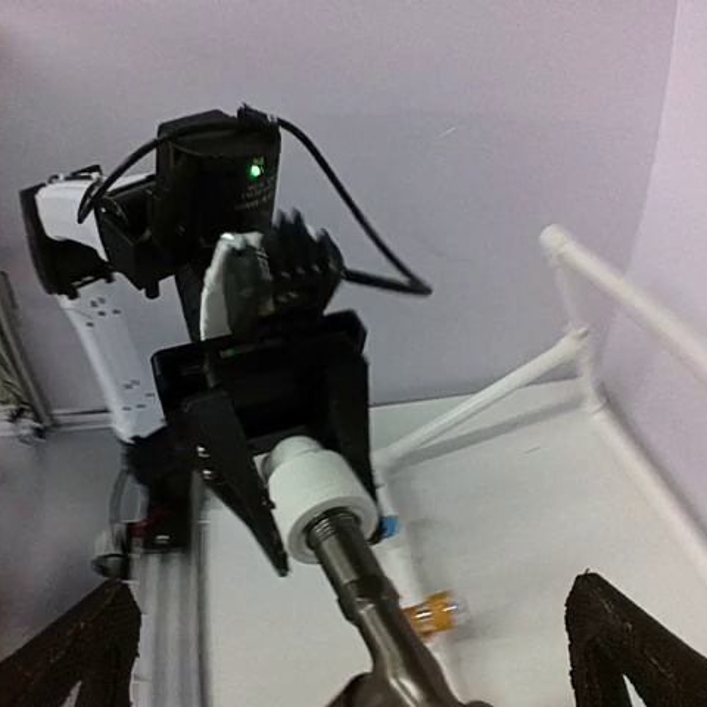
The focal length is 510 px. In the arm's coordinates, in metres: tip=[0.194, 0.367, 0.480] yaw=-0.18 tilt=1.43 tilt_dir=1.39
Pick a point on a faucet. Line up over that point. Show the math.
Faucet: pixel (388, 634)
Where the gripper would land: (355, 695)
Error right in the image ≈ 0.010 m
Error up in the image ≈ 0.018 m
Image right, in the arm's axes = (cos(yaw), sin(yaw)) = (cos(-0.18), sin(-0.18)) = (0.984, -0.179)
Image up, in the arm's axes = (-sin(yaw), cos(yaw)) = (0.179, 0.984)
Move = error right · image right + error up · image up = 0.010 · (0.984, -0.179) + 0.018 · (0.179, 0.984) = (0.013, 0.016) m
Target = tip + move = (0.194, 0.367) + (0.013, 0.016) = (0.207, 0.383) m
Length of the move = √(0.013² + 0.016²) = 0.021 m
Lined up before moving (within 0.02 m)? 0.021 ≥ 0.02, so no
